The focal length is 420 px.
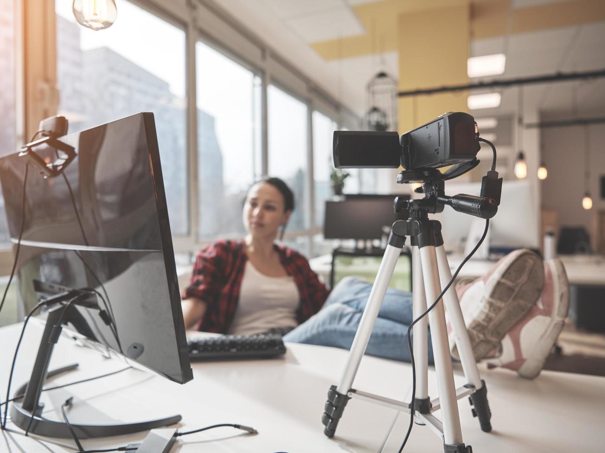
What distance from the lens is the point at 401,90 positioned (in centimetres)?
427

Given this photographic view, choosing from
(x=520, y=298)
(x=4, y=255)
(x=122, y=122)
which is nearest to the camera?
(x=122, y=122)

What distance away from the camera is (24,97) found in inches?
81.2

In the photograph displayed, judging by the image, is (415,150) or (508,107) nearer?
(415,150)

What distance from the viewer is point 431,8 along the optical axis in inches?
158

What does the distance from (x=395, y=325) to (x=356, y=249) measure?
1.87 meters

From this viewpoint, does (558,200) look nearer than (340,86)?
No

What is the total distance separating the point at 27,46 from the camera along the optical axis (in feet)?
6.78

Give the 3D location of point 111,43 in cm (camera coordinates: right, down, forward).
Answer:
(-125, -120, 273)

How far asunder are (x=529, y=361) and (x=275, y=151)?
4.29 metres

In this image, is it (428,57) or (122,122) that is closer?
(122,122)

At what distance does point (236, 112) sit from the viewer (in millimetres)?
4153

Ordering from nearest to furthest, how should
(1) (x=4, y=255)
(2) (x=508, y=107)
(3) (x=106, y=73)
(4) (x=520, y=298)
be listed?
(4) (x=520, y=298) < (1) (x=4, y=255) < (3) (x=106, y=73) < (2) (x=508, y=107)

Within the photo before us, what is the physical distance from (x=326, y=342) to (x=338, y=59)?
4.56m

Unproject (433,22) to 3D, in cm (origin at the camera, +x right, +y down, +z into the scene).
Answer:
(125, -194, 409)

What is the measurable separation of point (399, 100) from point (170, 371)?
13.3 feet

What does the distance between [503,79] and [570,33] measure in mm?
1422

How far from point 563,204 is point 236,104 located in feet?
24.4

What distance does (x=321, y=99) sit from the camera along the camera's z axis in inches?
251

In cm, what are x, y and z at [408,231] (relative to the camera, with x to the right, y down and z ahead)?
(16, 1, 65)

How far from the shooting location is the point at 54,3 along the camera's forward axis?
7.19 ft

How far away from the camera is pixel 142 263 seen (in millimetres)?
634

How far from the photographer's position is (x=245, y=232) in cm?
429
